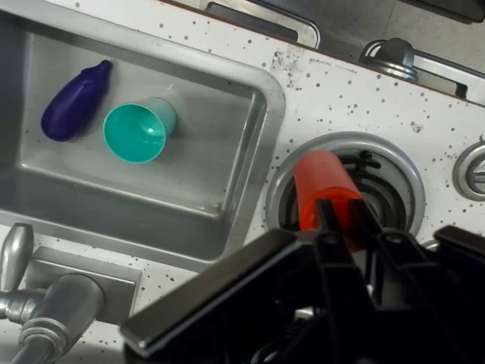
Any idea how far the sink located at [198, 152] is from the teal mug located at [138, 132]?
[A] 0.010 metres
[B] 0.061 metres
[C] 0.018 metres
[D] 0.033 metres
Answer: B
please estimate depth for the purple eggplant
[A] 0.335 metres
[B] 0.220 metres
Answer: A
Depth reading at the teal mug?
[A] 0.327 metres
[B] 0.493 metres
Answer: A
